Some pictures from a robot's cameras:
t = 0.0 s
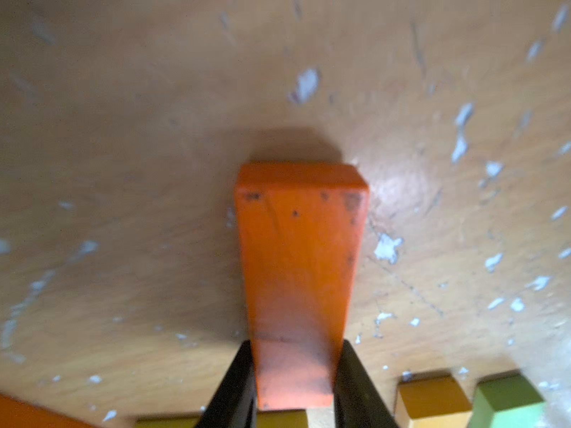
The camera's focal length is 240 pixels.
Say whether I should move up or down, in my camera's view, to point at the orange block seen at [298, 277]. up
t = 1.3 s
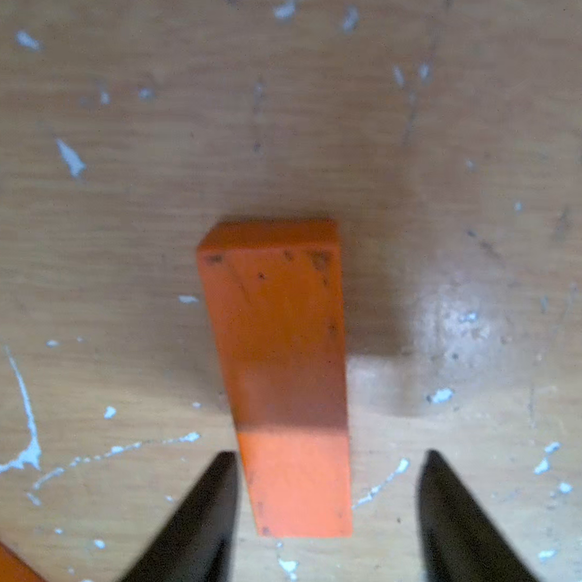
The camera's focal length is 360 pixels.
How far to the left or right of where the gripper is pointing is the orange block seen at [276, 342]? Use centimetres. 1.0 left
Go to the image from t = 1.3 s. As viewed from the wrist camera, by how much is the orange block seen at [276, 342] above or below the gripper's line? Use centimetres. 4.0 up
